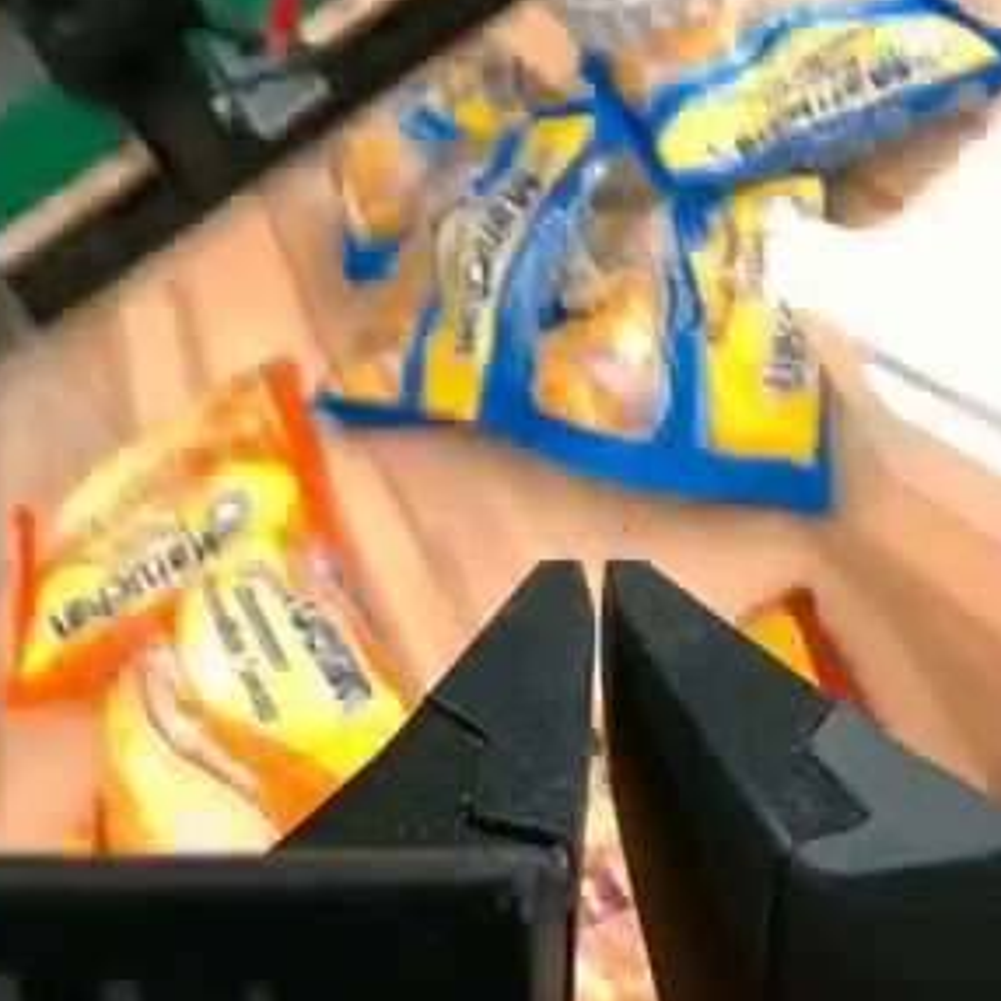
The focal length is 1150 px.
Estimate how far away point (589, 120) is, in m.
0.438
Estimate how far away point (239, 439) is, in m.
0.452
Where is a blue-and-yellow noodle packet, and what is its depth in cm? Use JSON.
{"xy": [771, 96], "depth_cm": 42.9}
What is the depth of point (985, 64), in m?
0.402
